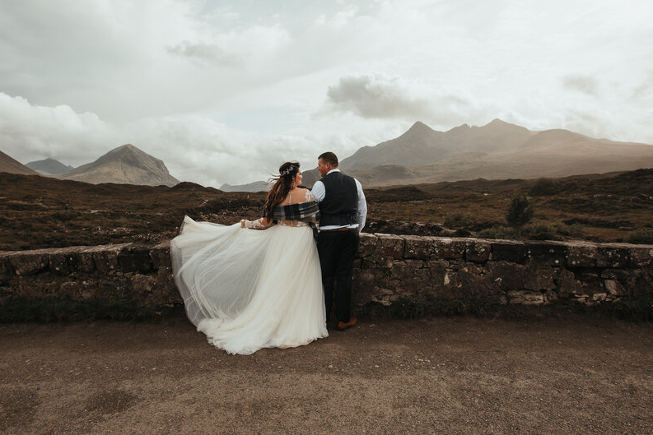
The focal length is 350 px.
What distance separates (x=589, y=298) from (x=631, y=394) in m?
2.08

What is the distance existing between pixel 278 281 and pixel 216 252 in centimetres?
101

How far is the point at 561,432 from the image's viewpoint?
2769 mm

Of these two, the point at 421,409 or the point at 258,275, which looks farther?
the point at 258,275

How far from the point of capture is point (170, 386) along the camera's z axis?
3.26m

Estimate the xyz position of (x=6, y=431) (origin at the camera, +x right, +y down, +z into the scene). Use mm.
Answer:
(-2522, 1677, 2647)

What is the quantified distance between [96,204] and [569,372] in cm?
5187

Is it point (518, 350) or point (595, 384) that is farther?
point (518, 350)

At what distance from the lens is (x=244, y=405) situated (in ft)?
9.81

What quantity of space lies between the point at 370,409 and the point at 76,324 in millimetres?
4043

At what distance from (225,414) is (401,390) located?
155cm

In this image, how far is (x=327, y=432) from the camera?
2.70m

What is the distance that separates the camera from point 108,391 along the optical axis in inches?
125

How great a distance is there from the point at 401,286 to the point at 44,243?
1838 cm

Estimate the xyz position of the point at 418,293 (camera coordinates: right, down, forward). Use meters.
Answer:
(1.27, 1.05, 5.06)

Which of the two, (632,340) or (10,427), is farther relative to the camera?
(632,340)

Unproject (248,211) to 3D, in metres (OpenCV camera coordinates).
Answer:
(-8.17, -0.63, 35.12)

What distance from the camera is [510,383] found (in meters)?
3.41

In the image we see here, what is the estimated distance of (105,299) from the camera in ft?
15.8

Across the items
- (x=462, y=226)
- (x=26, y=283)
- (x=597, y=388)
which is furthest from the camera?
(x=462, y=226)

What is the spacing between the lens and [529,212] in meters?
18.8

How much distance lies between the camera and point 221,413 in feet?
9.46

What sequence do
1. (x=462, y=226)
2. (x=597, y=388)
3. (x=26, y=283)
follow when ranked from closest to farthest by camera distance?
(x=597, y=388) → (x=26, y=283) → (x=462, y=226)
